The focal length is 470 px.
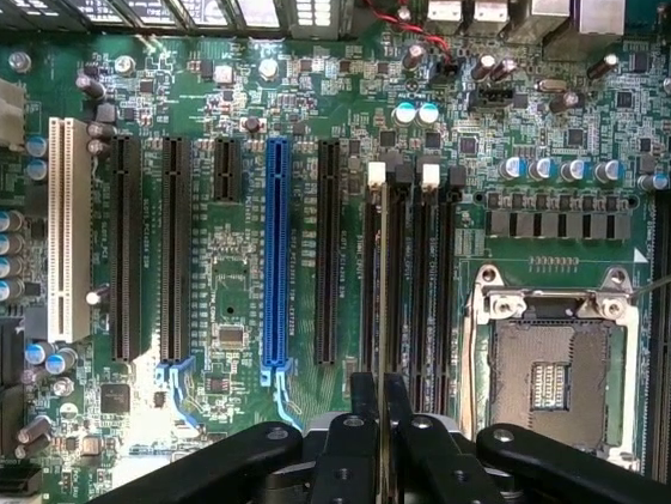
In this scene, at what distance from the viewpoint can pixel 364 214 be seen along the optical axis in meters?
0.195

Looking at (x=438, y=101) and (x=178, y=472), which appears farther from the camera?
(x=438, y=101)

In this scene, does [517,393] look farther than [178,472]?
Yes

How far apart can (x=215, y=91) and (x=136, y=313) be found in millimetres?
96

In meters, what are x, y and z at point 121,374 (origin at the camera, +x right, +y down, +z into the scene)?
(-0.089, 0.051, 0.197)

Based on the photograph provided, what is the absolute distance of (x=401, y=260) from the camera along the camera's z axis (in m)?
0.194

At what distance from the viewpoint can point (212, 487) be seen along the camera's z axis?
0.084 m

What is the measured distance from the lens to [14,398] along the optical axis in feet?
0.614

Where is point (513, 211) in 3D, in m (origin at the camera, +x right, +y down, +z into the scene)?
(0.074, -0.017, 0.194)

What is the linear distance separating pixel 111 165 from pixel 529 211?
17.0 cm

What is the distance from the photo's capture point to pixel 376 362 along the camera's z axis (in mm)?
196

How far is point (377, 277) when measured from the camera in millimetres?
195

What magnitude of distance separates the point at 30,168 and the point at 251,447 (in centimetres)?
15.3

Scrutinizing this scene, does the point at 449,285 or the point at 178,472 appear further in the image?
the point at 449,285

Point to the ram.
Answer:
[383, 310]

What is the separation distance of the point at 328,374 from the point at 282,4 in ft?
0.470

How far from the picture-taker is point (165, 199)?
0.606 feet

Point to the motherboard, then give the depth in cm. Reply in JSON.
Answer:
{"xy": [246, 299], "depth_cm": 19.7}

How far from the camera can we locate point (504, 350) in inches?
7.76
